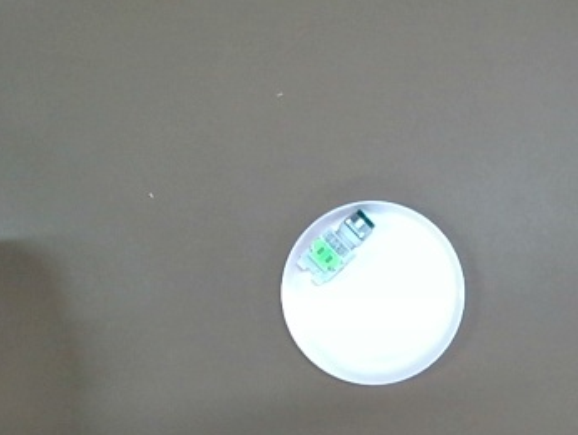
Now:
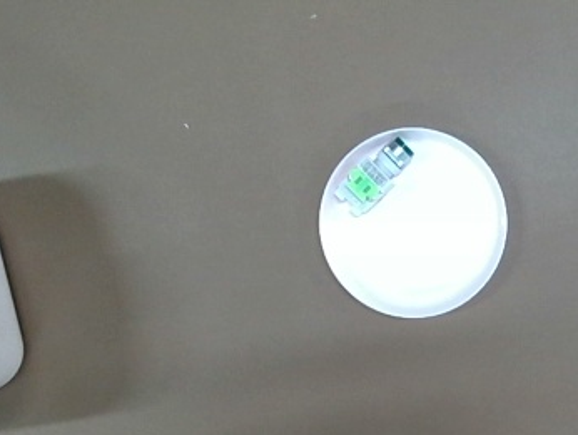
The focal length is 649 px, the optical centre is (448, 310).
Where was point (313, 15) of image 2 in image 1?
[279, 94]
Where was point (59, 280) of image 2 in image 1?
[13, 346]
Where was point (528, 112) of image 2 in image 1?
[484, 188]
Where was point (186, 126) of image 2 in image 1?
[151, 195]
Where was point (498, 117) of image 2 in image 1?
[456, 192]
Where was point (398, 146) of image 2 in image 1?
[359, 218]
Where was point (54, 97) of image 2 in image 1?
[18, 166]
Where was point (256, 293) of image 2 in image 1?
[216, 360]
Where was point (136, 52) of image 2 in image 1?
[103, 124]
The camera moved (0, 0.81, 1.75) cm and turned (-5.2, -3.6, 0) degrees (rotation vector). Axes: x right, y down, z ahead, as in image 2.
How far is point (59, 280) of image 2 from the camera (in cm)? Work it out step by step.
Same point in image 1: (13, 346)
Lens distortion: too large to triangulate
Depth ≈ 67.6 cm
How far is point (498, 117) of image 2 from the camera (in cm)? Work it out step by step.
Same point in image 1: (456, 192)
Lens distortion: small
With the camera's turn undone = (456, 192) rotated by (5.2, 3.6, 0) degrees = (497, 130)
Shift in y = 130 - 117 = 13 px
Pixels from centre = 130 - 310 = -180 px
Depth = (focal length * move down - pixels from centre * move ahead) / shift = (649 * 0.81 - (-180) * 1.75) / 13 = (525.69 - (-315)) / 13 = 840.69 / 13 = 64.7 cm
